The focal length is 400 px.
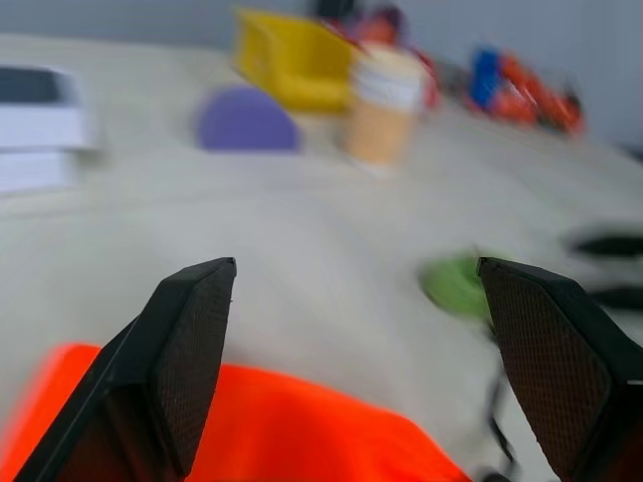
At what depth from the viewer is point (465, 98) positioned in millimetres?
682

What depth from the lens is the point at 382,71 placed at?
1.204 ft

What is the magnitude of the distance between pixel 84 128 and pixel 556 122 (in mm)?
729

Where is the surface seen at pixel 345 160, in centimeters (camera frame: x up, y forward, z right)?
(8.8, 42.2, 2.5)

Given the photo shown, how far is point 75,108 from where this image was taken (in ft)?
0.936

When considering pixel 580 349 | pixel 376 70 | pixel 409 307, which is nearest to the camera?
pixel 580 349

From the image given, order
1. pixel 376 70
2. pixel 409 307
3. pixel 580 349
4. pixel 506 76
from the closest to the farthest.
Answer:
1. pixel 580 349
2. pixel 409 307
3. pixel 376 70
4. pixel 506 76

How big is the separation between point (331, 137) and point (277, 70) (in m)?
0.095

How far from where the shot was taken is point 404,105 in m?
0.383

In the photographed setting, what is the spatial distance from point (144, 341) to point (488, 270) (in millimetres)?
79

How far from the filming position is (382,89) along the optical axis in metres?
0.375

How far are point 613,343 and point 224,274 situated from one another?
0.077 metres

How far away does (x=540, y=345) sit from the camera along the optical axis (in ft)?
0.247

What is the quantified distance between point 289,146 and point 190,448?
36.3 centimetres

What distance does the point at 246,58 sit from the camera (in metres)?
0.522

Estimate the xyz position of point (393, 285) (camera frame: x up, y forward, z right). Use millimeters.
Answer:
(-30, 280, 51)

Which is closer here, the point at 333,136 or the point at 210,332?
the point at 210,332

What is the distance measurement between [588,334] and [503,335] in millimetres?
28

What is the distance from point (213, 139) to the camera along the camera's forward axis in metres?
0.375

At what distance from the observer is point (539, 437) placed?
7.6 cm

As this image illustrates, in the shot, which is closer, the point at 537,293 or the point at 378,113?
the point at 537,293

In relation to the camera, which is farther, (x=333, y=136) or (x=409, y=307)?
(x=333, y=136)

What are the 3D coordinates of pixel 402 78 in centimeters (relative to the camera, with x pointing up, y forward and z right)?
(15.3, 36.7, 7.5)
